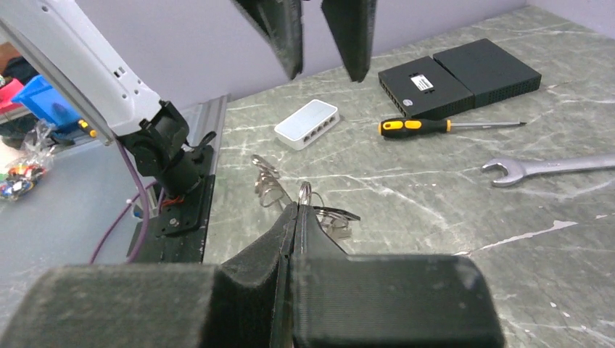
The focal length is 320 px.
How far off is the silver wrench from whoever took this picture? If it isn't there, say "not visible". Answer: I'd say 370 mm.
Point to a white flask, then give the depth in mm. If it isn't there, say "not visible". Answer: not visible
